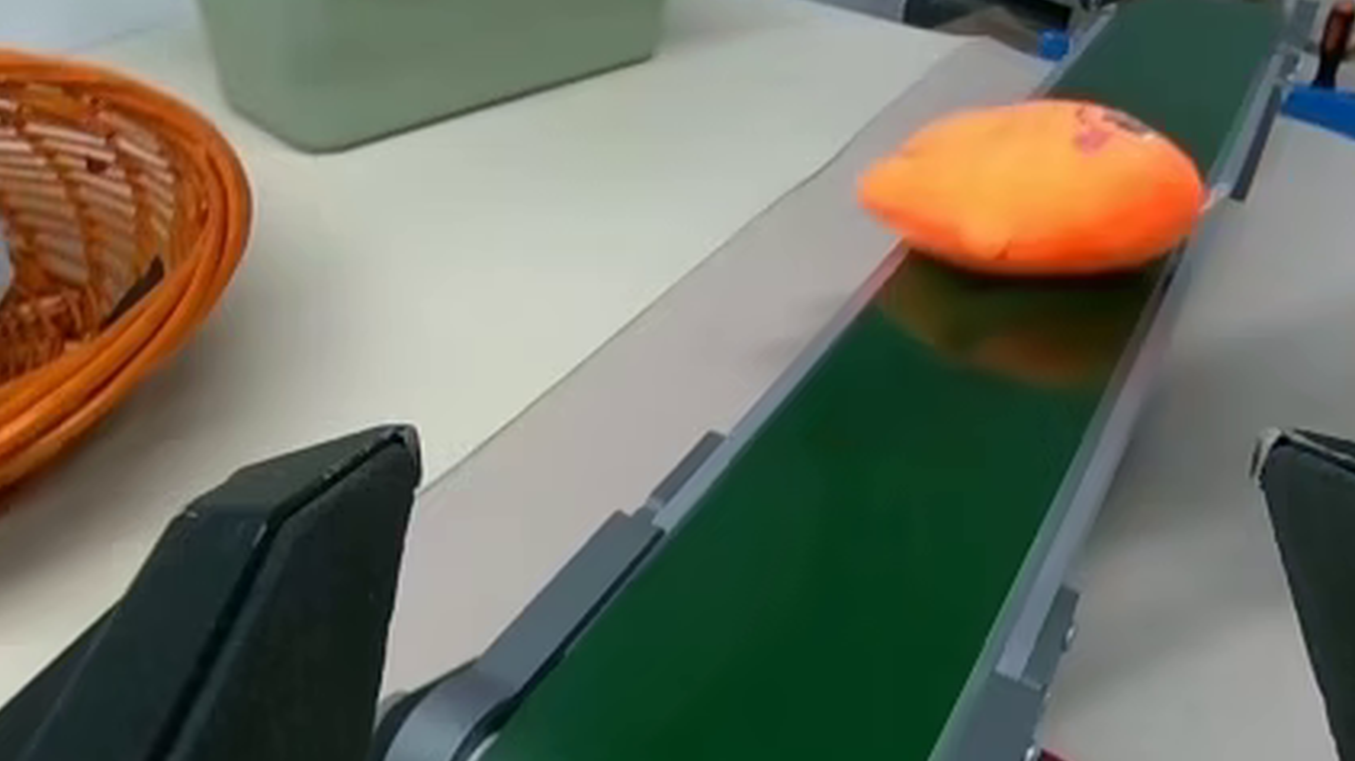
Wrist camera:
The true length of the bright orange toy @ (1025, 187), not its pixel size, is 10.5 cm.
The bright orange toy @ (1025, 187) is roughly 5.7 cm across.
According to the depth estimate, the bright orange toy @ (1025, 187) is 37.9 cm from the camera.
